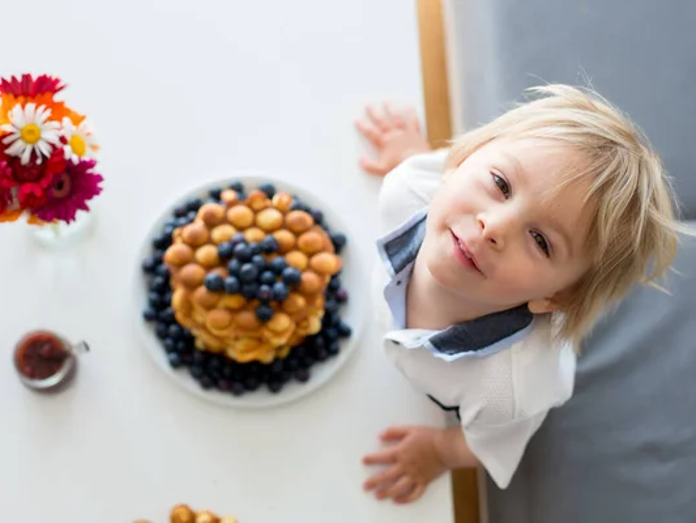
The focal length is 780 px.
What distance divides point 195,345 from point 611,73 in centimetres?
71

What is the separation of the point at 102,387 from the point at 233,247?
0.27 meters

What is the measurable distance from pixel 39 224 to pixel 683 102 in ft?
2.94

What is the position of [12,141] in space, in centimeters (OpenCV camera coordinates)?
(-35, -12, 82)

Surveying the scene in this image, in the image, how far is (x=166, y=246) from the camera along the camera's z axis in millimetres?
995

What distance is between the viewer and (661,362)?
3.43 ft

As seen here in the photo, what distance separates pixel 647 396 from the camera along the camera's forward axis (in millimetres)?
1031

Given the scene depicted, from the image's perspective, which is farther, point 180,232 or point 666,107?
point 666,107

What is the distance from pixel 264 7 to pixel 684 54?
0.62 metres

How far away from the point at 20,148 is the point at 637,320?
0.81 m

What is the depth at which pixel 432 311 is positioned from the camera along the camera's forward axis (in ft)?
3.06

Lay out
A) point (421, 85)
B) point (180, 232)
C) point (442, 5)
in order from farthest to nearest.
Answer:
point (442, 5) → point (421, 85) → point (180, 232)

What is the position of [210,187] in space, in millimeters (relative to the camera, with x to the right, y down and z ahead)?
(-179, -96, 1018)

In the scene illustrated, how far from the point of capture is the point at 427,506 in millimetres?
976

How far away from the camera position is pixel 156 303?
3.22 feet

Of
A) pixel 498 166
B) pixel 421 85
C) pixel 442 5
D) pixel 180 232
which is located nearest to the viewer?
pixel 498 166

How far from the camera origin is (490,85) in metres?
1.14

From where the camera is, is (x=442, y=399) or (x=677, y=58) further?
(x=677, y=58)

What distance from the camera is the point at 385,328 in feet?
3.30

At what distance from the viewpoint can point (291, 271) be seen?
88 cm

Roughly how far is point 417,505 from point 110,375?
1.38 ft

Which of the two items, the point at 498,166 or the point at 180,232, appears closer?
the point at 498,166

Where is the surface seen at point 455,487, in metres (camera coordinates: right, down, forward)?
(0.19, 0.39, 1.36)
